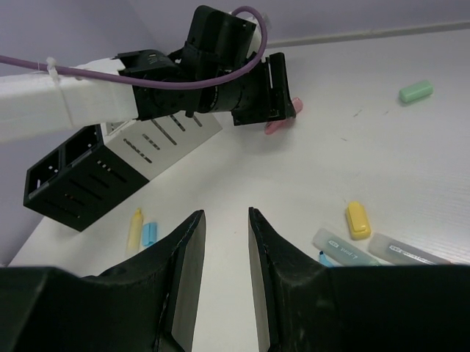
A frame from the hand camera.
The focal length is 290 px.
left or right the yellow block at (358, 221) - right
the yellow block at (358, 221) z distance from camera - 0.360 metres
